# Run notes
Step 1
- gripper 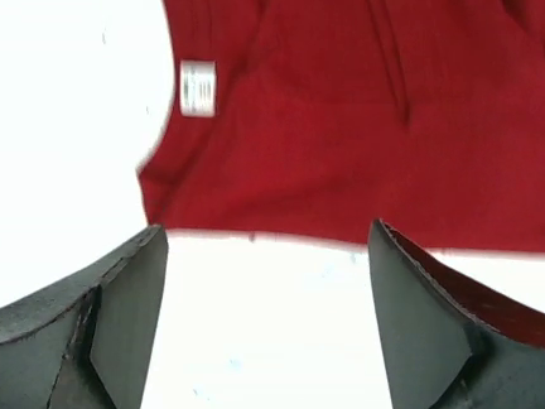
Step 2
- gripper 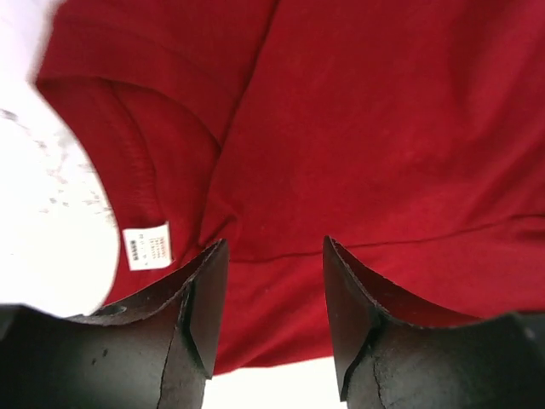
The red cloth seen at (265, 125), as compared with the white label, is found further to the right in the image.
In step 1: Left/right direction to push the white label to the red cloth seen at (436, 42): right.
